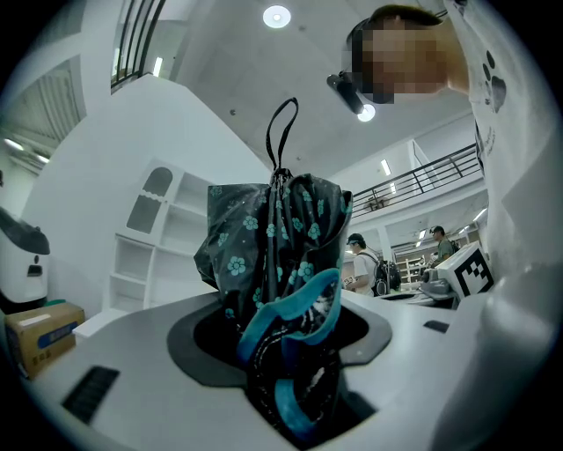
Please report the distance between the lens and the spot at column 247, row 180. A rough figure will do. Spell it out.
One hundred sixty-one centimetres
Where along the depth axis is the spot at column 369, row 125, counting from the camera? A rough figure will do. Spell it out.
Two hundred sixty-nine centimetres
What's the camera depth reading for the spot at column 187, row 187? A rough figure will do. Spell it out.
One hundred nine centimetres
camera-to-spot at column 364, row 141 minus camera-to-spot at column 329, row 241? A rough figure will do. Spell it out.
Three hundred six centimetres
